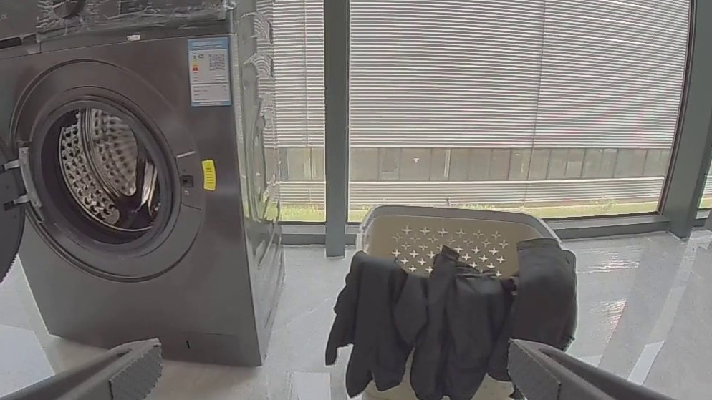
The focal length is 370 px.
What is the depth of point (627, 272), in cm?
103.2
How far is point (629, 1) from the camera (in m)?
1.079
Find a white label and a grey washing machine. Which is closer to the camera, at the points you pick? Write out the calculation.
White label: pixel (207, 53), depth ≈ 57.1 cm
Grey washing machine: pixel (117, 159), depth ≈ 82.8 cm
Compare the depths: 57.1 < 82.8
Closer: white label
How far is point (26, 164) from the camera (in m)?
0.656
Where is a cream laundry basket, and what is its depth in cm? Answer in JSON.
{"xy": [403, 232], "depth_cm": 82.5}
